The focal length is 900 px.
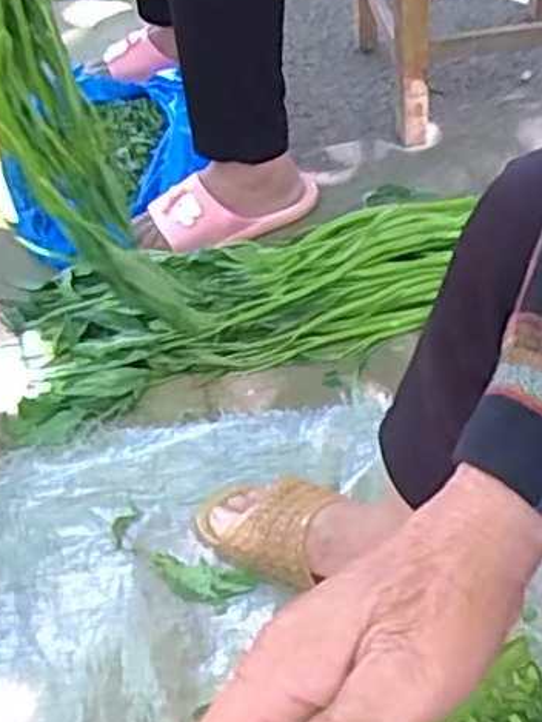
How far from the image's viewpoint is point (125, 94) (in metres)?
1.248

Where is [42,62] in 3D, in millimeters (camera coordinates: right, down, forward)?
(-181, -237, 709)

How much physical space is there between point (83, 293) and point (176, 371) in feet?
0.472

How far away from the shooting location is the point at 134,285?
80.6 cm

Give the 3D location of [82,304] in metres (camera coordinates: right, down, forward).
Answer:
(-0.202, -0.062, 0.967)

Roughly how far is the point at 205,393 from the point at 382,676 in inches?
27.31

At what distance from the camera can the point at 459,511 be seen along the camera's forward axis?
27.5 centimetres

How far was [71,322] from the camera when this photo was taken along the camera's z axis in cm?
94.9

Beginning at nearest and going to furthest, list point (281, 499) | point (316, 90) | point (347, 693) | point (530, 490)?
point (347, 693) → point (530, 490) → point (281, 499) → point (316, 90)

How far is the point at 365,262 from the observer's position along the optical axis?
94.5 centimetres

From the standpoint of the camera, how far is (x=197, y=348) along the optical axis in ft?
3.046

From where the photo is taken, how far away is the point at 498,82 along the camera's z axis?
123.0cm

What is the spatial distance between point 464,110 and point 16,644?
0.867m

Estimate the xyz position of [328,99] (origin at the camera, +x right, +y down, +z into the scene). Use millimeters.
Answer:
(80, -364, 1237)

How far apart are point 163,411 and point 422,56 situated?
52.8cm

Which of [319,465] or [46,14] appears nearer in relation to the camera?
[46,14]

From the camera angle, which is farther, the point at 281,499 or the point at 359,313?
the point at 359,313

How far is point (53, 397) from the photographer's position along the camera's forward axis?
2.980 ft

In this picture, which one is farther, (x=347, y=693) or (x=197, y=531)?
(x=197, y=531)

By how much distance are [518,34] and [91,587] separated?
31.68 inches

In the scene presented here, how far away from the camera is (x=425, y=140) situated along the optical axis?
1.145 metres

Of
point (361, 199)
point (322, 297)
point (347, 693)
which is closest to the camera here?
point (347, 693)

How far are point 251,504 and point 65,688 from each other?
0.211 meters
